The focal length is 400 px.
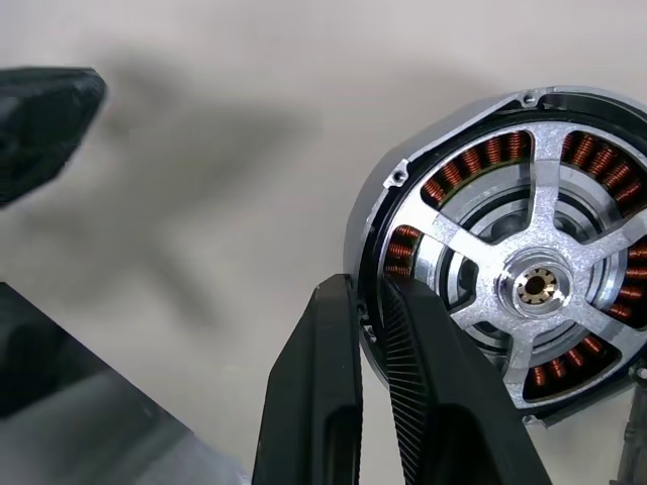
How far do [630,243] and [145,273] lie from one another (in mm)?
173

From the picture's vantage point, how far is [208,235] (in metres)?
0.173

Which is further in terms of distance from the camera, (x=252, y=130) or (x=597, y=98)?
(x=252, y=130)

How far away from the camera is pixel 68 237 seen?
0.186 m

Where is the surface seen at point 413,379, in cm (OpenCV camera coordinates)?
(1.6, 2.3, 6.5)

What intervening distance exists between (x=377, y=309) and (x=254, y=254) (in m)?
0.082

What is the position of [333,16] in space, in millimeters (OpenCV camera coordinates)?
(7, -99, 175)

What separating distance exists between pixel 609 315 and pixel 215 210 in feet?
0.469

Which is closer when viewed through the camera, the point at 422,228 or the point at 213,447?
the point at 422,228

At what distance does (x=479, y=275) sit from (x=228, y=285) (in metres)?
0.107

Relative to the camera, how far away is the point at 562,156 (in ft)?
0.314

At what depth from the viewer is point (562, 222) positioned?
9.6 cm

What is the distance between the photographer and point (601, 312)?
0.095 metres

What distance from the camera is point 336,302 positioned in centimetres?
7.9

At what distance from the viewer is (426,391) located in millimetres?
60

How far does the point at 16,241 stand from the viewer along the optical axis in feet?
0.626

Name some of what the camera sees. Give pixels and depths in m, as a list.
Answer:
- spoked rotor [533,287]: 0.093 m
- motor housing [408,248]: 0.097 m
